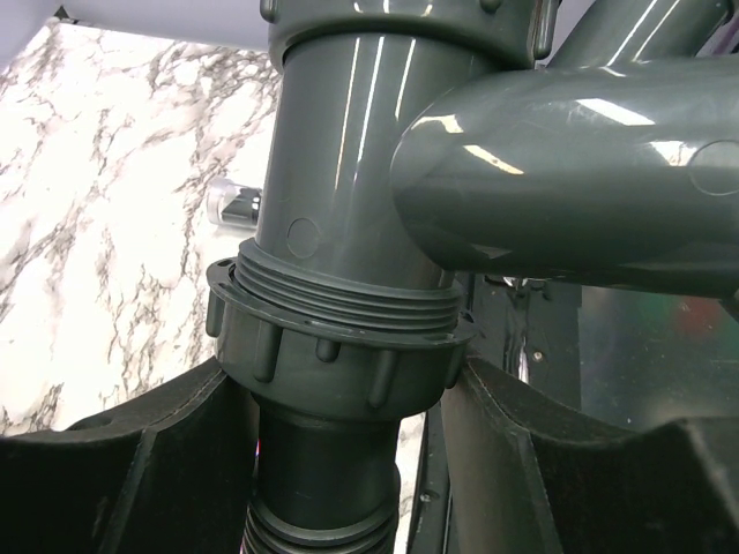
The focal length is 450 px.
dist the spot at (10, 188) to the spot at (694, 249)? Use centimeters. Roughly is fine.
approximately 74 cm

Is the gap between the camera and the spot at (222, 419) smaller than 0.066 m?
no

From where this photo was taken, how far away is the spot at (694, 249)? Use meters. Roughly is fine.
approximately 0.07 m

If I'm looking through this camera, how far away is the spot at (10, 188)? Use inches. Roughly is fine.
approximately 23 in

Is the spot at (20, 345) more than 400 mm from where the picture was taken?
yes

